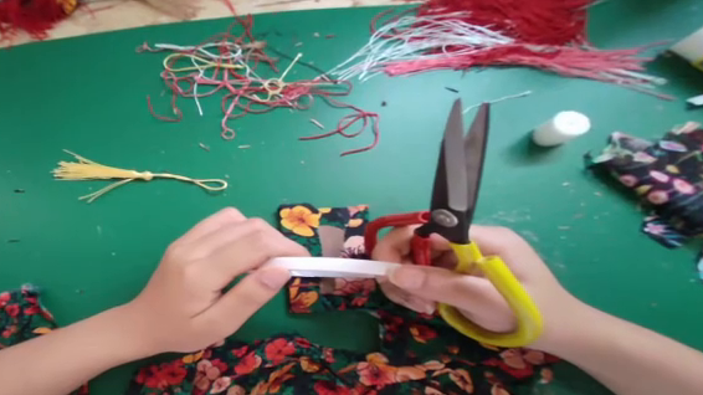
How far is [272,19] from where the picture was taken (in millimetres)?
325

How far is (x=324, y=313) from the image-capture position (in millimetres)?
249

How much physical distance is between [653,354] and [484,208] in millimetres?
125

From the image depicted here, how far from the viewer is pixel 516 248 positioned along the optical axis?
8.65 inches

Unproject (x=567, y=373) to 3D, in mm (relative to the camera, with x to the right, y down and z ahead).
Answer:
(119, 138, 269)

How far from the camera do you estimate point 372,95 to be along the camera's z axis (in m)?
0.316

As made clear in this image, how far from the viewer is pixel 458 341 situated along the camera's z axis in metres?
0.258

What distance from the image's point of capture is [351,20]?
332 mm

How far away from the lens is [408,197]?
11.65 inches

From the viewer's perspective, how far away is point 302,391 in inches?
8.89

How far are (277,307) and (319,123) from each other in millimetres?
171

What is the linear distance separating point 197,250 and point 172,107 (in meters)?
0.170

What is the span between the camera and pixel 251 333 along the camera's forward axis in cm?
23.7

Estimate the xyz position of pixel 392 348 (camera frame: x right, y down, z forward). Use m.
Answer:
(0.025, 0.121, 0.248)

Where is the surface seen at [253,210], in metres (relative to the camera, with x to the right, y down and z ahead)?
(-0.066, 0.011, 0.271)

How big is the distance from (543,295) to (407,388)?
10.5 cm
